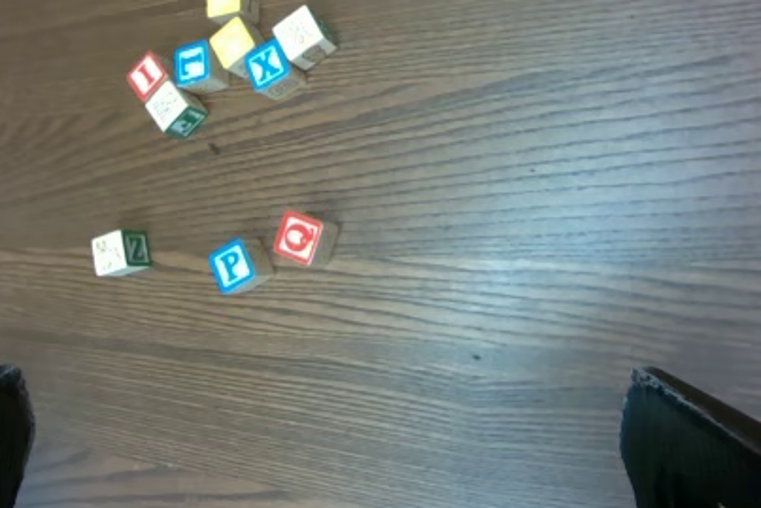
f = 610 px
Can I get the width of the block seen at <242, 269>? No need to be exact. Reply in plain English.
To fit around the block seen at <242, 269>, the fingers should spread 38 mm.

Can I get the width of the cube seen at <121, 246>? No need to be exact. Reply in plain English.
To fit around the cube seen at <121, 246>, the fingers should spread 43 mm.

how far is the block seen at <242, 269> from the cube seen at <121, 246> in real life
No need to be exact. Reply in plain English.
The block seen at <242, 269> lies at a distance from the cube seen at <121, 246> of about 111 mm.

